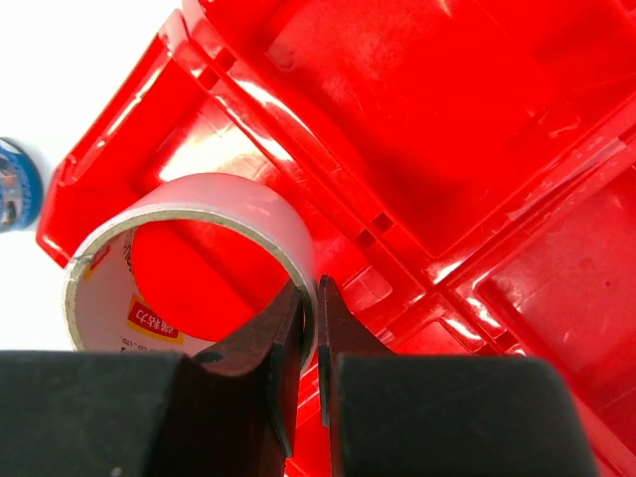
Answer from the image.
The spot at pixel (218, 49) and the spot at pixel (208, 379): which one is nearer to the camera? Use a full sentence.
Of the spot at pixel (218, 49) and the spot at pixel (208, 379), nearest the camera position is the spot at pixel (208, 379).
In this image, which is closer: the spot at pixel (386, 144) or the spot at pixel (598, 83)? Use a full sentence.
Comparing the spot at pixel (386, 144) with the spot at pixel (598, 83), the nearer to the camera is the spot at pixel (598, 83).
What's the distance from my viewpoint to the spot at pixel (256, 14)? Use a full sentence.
From the viewpoint of this photo, the spot at pixel (256, 14) is 8.0 inches away.
